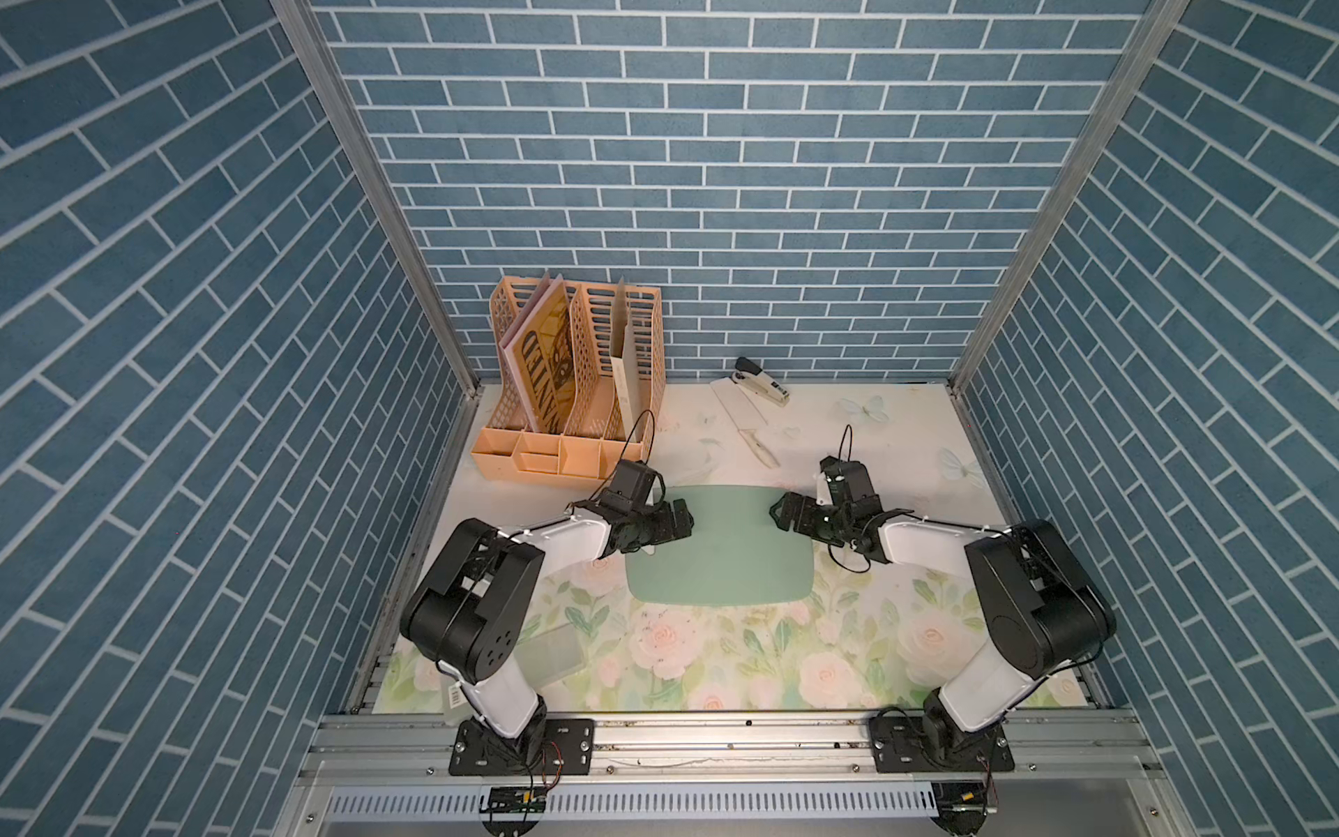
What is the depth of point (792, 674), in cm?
82.1
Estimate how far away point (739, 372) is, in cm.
122.5
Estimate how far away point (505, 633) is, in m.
0.480
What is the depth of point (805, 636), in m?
0.858
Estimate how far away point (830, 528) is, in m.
0.834
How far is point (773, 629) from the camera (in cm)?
86.6
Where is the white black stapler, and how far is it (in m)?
(746, 374), 1.211 m
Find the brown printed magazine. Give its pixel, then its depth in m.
(538, 348), 0.953 m
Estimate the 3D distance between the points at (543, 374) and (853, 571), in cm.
66.2
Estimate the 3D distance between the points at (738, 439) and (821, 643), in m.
0.447
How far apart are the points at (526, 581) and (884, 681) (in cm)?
62.3
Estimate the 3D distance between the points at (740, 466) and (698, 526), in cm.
17.3
